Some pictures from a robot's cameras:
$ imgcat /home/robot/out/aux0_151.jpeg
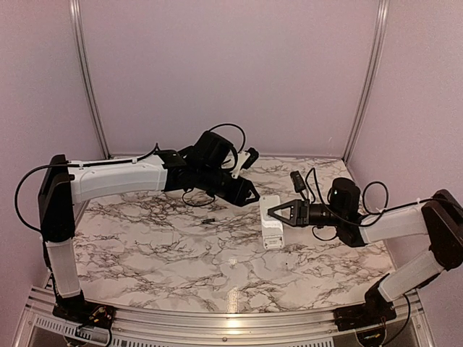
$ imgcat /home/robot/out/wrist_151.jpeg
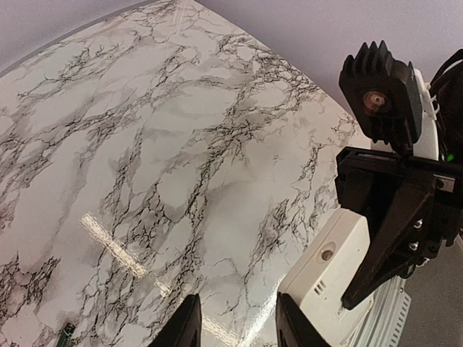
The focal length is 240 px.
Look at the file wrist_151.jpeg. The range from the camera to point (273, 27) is 19.8 inches.
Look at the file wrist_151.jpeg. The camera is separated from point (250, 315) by 10.3 inches.
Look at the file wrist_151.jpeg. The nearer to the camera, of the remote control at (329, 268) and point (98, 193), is the remote control at (329, 268).
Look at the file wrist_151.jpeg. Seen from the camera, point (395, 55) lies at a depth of 15.3 inches.
